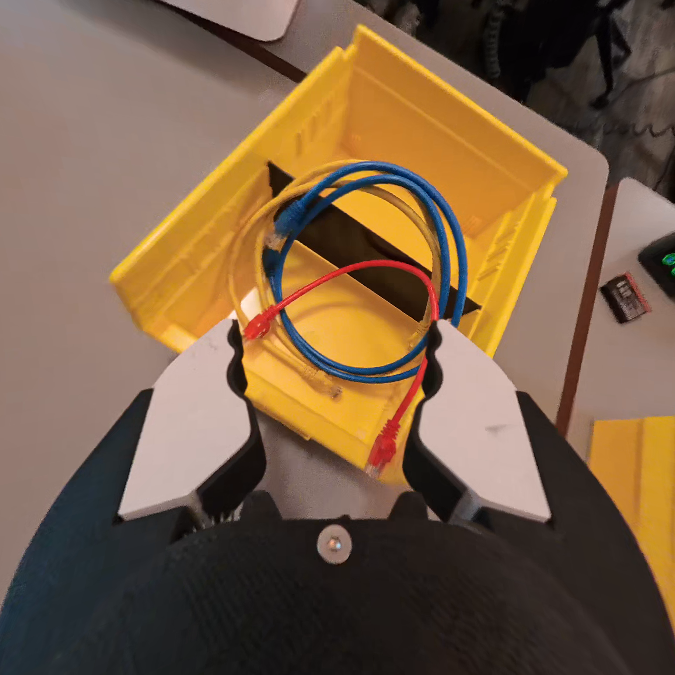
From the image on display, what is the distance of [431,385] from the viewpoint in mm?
98

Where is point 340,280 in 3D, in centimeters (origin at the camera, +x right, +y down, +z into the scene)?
(0.3, -5.7, 29.5)

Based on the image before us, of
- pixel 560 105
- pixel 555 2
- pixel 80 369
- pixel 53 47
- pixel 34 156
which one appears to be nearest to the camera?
pixel 80 369

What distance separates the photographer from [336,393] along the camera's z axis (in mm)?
258

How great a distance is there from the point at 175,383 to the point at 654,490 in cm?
37.5

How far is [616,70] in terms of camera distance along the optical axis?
5.894ft

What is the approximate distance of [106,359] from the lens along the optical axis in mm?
238

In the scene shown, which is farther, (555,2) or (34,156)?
(555,2)

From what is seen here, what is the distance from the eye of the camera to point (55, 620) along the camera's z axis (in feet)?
0.14

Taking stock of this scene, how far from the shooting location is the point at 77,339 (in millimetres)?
237

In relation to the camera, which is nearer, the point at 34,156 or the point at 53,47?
the point at 34,156

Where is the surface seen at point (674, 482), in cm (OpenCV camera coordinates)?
(27.2, 11.7, 24.3)

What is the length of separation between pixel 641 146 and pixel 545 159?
7.481 feet

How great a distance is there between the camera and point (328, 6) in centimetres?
38.5

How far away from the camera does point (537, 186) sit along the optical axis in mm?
272

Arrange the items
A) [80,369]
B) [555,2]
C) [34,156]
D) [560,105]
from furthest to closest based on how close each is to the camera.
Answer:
[560,105]
[555,2]
[34,156]
[80,369]

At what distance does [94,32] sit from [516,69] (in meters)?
1.92

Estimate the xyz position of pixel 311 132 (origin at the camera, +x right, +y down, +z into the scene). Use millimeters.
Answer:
(-23, -176, 255)

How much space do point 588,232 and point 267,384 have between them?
454 mm

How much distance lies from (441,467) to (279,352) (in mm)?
206

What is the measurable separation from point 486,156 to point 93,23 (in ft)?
1.39

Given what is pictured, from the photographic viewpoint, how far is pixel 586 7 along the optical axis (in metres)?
1.23
